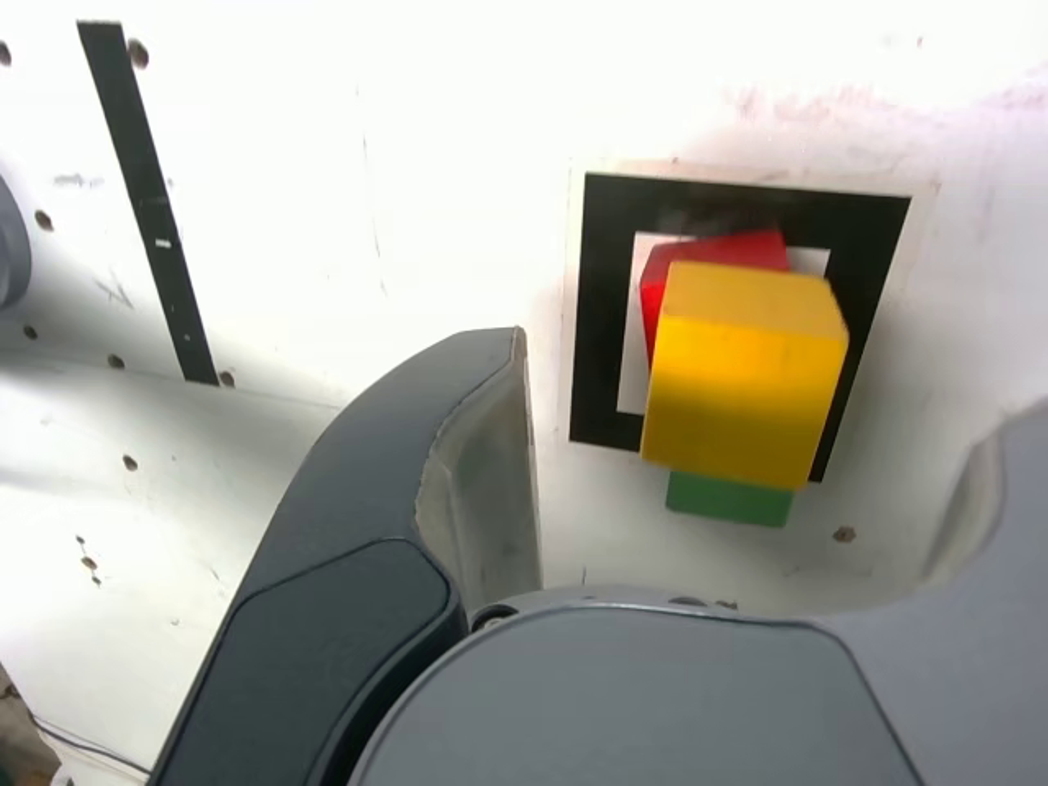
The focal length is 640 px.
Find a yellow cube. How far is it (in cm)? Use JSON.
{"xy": [740, 374], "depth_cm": 14.2}
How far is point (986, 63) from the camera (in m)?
0.17
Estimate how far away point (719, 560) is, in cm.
27.1
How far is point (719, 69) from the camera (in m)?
0.18
